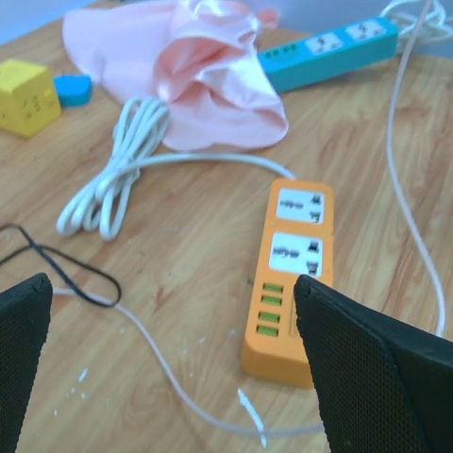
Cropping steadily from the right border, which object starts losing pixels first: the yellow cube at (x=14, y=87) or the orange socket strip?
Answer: the orange socket strip
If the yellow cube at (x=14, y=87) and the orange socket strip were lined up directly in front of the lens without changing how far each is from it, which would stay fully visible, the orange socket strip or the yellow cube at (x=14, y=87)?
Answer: the orange socket strip
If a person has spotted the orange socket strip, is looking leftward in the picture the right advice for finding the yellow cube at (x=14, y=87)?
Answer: yes
